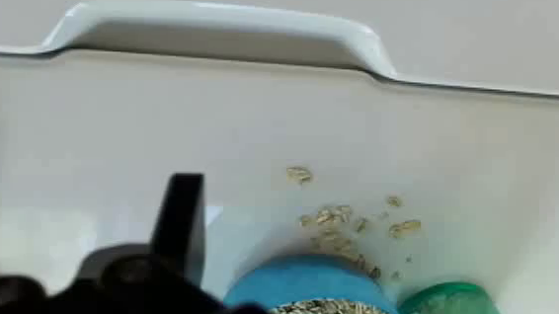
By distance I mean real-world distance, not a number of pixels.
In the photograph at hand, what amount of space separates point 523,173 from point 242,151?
0.513 ft

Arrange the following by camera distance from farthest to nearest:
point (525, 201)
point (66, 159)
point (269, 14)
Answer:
point (525, 201)
point (66, 159)
point (269, 14)

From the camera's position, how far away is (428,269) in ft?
1.42

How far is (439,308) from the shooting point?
43.3cm

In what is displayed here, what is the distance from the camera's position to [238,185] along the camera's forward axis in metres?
0.38

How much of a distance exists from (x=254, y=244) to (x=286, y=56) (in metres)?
0.11

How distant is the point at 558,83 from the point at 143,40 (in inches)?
8.18

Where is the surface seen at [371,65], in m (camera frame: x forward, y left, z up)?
(0.350, -0.045, 0.044)

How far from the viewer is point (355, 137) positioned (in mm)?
370

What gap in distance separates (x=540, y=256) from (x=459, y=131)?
0.11m

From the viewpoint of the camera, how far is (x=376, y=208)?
400 mm

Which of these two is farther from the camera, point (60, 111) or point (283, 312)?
point (283, 312)

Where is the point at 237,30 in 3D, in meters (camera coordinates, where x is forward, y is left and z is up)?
(0.335, 0.020, 0.059)

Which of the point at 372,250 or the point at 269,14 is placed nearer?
the point at 269,14

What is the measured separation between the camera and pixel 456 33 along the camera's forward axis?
13.52 inches

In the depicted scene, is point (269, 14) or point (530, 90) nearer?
point (269, 14)

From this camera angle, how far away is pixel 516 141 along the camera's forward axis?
0.39m

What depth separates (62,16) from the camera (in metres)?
0.31

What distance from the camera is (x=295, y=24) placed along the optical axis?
33.4cm

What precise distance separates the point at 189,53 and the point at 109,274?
23.6 cm

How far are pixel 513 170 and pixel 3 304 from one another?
1.111 ft

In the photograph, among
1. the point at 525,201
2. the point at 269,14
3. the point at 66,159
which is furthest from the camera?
the point at 525,201

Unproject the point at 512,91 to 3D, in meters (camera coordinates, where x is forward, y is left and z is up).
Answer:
(0.370, -0.118, 0.034)
